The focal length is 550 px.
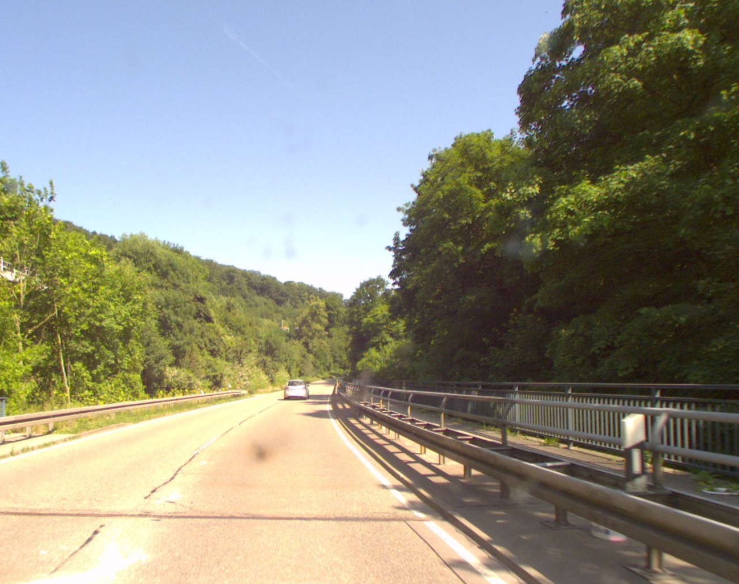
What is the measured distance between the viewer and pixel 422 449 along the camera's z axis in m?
10.8

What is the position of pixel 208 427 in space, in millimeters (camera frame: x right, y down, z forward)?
(-5253, 4286, 16984)

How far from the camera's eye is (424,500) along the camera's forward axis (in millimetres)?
7036

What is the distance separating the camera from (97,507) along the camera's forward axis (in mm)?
5917

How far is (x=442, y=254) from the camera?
29.4m

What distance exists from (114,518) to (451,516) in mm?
3699

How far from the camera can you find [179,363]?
2028 inches

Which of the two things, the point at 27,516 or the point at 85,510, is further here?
the point at 85,510

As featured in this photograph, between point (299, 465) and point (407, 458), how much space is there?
1.97 m

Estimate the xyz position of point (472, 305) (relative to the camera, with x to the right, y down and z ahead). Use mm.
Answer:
(4519, 737, 27929)

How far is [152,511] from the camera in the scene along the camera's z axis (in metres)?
5.77

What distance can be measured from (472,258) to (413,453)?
24.6 m

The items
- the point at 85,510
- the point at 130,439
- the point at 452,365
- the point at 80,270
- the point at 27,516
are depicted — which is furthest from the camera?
the point at 452,365

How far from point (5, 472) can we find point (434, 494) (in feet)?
22.6

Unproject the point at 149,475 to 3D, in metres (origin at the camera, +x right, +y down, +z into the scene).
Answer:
(-3.48, 2.84, 7.99)

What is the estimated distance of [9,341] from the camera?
1520cm

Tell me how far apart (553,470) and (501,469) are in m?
0.57

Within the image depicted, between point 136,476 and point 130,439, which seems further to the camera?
point 130,439

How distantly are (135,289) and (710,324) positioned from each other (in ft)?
78.1

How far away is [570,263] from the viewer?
22499 millimetres

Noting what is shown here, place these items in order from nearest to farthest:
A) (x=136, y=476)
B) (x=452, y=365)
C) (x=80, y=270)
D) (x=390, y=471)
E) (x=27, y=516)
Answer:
(x=27, y=516) < (x=136, y=476) < (x=390, y=471) < (x=80, y=270) < (x=452, y=365)

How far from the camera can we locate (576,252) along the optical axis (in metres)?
22.1

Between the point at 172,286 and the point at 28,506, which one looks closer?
the point at 28,506
